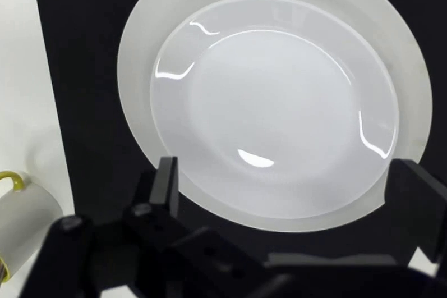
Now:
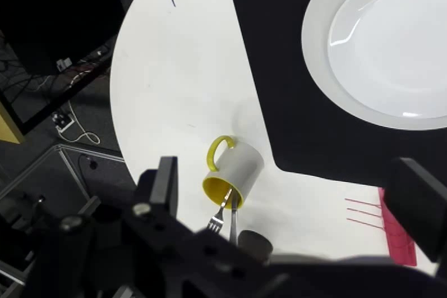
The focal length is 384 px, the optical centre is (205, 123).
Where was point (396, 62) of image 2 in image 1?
[240, 131]
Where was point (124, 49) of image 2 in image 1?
out of view
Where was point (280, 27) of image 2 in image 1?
[97, 39]
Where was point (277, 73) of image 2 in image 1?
[89, 104]
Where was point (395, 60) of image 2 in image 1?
[238, 128]
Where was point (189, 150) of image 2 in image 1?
out of view
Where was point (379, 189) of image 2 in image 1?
hidden
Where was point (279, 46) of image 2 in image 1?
[93, 65]
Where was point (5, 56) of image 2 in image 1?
out of view
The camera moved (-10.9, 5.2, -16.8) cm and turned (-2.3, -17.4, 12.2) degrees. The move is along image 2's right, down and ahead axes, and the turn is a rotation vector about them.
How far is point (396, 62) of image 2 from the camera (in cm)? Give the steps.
Match in image 1: (240, 131)
Lens distortion: small
With the camera's turn undone = (240, 131) rotated by (2.3, 17.4, -12.2) degrees = (363, 94)
Parallax in x = 363 - 396 = -33 px
Pixels from centre = 363 - 205 = 158 px
Depth = (focal length * move right - pixels from centre * move ahead) / parallax = (384 * (-10.9) - 158 * (-16.8)) / (-33) = (-4185.6 - (-2654.4)) / (-33) = -1531.2 / (-33) = 46.4 cm
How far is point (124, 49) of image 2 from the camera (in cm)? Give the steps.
Match in image 1: out of view, so can't triangulate
Depth by eye: about 71.6 cm
